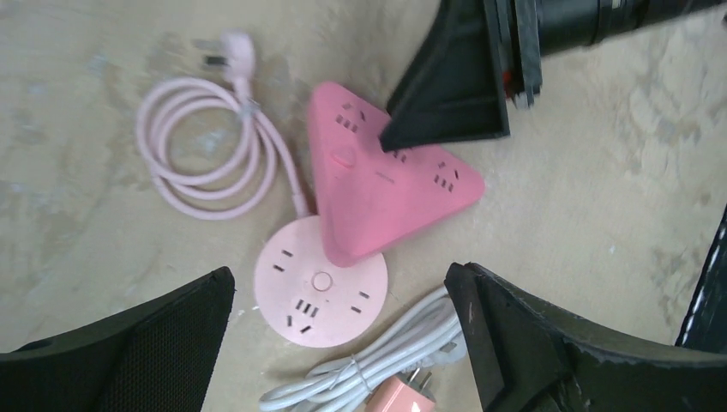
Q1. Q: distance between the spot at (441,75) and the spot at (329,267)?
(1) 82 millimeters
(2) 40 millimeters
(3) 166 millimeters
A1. (3)

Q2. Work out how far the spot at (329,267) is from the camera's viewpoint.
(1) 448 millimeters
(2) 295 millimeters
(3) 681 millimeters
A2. (2)

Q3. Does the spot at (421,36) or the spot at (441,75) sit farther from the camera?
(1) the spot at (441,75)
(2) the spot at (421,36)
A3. (2)

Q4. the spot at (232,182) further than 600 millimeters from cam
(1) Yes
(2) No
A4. (2)

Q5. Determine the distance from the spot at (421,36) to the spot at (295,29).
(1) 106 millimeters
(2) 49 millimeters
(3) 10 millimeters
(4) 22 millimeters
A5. (1)

